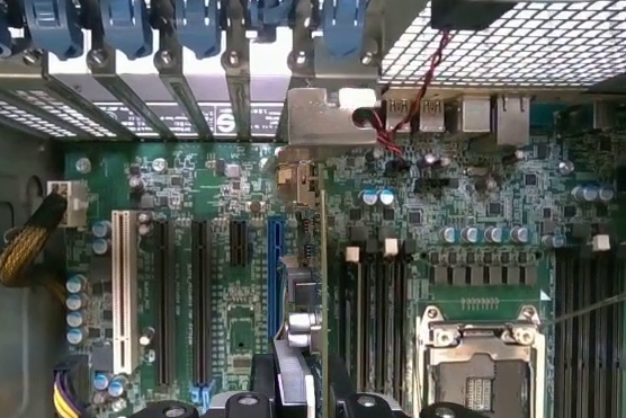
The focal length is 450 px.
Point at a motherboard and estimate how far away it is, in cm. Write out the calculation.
Pixel: (231, 239)
Edges: (68, 272), (556, 272)
Apparent size = 556 - 68 = 488 px
True size ≈ 27.2 cm
Depth = focal length * true size / apparent size = 450 * 27.2 / 488 = 25.1 cm
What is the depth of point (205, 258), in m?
0.24
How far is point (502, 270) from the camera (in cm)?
24.5
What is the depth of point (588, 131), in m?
0.23
